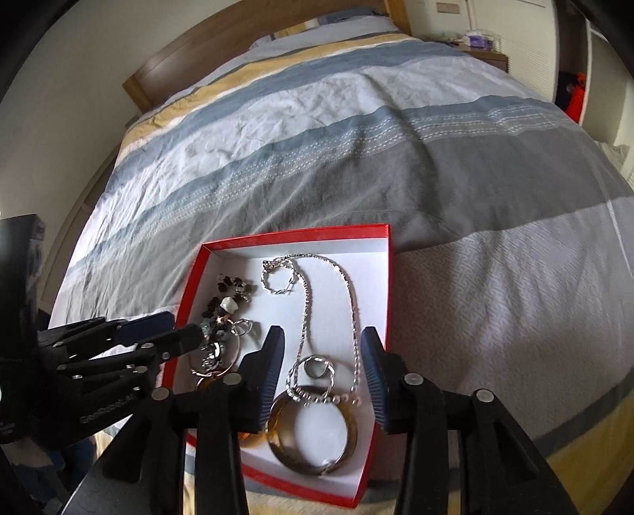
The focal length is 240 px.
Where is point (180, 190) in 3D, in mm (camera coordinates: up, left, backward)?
(160, 286, -411)

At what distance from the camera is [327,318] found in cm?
19.9

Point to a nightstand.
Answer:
[484,52]

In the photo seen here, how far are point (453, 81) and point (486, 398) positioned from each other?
0.55 m

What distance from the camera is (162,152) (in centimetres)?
65.6

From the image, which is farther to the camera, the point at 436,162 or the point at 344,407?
the point at 436,162

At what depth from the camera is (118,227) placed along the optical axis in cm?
47.9

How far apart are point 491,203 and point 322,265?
7.10 inches

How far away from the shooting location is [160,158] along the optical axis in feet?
2.05

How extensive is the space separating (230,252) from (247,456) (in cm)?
20.7

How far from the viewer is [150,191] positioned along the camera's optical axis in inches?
19.21

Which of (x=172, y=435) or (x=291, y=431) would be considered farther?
(x=291, y=431)

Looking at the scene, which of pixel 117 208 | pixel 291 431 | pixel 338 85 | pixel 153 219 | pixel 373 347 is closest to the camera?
pixel 373 347

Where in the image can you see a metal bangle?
[309, 460]

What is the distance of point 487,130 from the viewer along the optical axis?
0.24m

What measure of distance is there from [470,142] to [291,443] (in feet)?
1.24

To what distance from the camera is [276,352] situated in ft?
0.34

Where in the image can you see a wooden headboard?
(238, 44)

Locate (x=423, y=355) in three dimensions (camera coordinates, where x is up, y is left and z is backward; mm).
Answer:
(-61, -72, -158)

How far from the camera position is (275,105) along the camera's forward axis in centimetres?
47.9
